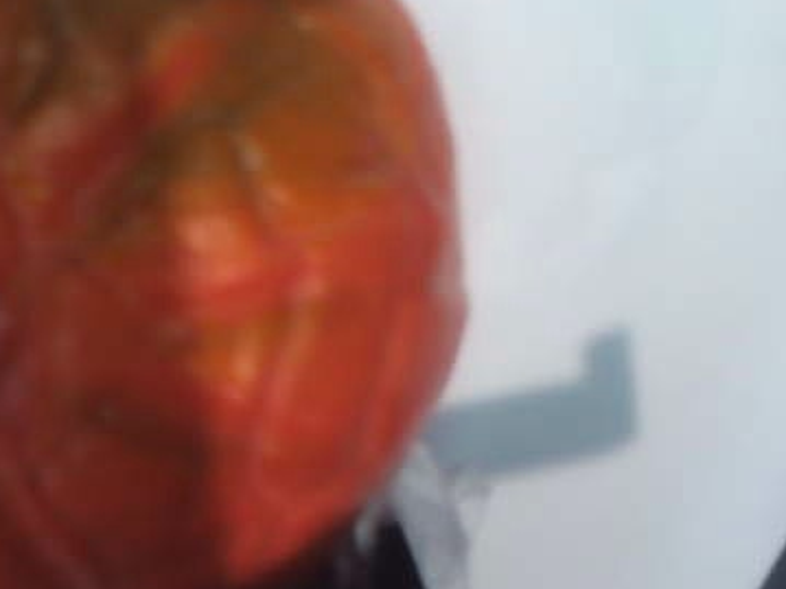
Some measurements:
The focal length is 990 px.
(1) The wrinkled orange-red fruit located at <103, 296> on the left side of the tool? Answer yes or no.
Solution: yes
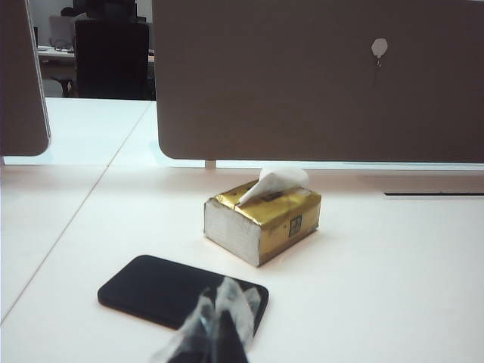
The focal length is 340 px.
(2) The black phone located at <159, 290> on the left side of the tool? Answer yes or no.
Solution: yes
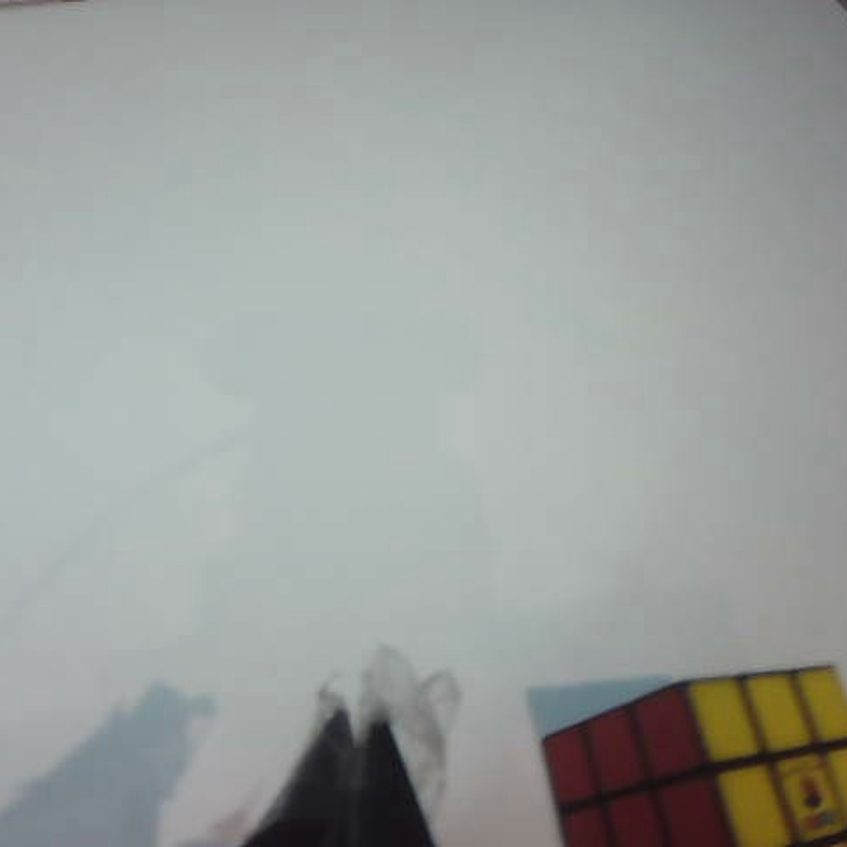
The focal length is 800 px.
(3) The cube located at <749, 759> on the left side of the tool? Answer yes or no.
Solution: no
